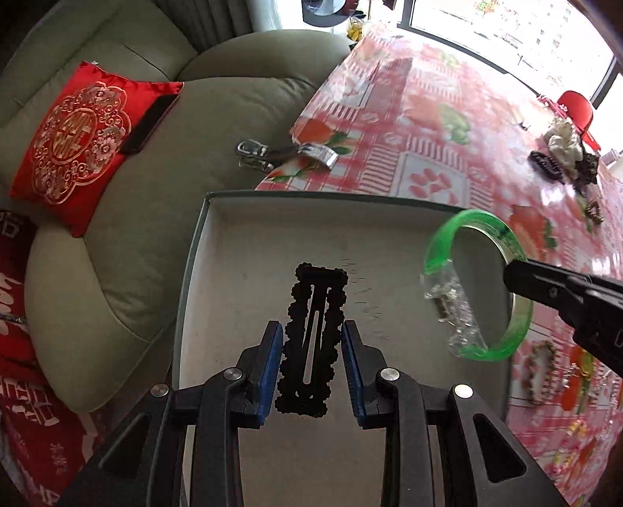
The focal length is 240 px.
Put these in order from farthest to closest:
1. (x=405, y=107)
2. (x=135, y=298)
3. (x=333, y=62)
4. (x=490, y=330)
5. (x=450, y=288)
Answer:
(x=333, y=62) > (x=135, y=298) > (x=405, y=107) > (x=490, y=330) > (x=450, y=288)

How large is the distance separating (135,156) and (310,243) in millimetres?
434

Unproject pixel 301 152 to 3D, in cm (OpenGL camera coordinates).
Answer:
(-0.9, 9.2, -21.2)

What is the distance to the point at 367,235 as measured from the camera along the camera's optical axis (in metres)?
0.170

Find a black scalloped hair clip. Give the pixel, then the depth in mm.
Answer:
[313, 339], 123 mm

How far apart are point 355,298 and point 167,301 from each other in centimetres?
28.6

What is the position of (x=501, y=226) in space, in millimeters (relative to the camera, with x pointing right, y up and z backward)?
(104, 16, -104)

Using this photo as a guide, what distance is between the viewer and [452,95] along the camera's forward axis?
25.5cm

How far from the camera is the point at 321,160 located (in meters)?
0.206

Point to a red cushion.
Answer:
(74,144)

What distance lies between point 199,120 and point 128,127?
7.92 inches

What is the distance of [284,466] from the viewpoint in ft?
0.389

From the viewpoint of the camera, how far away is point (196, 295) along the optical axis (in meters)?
0.138

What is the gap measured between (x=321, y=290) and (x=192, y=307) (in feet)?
0.257

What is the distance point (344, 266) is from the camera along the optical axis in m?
0.165

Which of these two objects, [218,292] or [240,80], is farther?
[240,80]

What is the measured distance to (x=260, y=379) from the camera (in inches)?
2.93

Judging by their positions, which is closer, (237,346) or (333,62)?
(237,346)

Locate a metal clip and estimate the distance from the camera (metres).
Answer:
(321,152), 0.208 metres

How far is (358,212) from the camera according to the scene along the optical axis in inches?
6.33

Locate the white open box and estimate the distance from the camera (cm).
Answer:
[213,248], 15.8 cm
